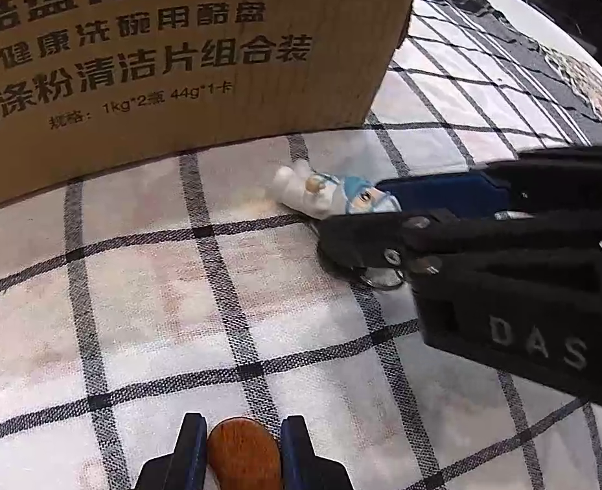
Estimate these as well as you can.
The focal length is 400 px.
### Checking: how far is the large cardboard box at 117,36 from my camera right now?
11.2 cm

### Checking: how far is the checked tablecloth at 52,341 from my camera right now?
11.9 cm

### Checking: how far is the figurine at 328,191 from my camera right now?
15.1 cm

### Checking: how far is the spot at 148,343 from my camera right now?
12.6 cm

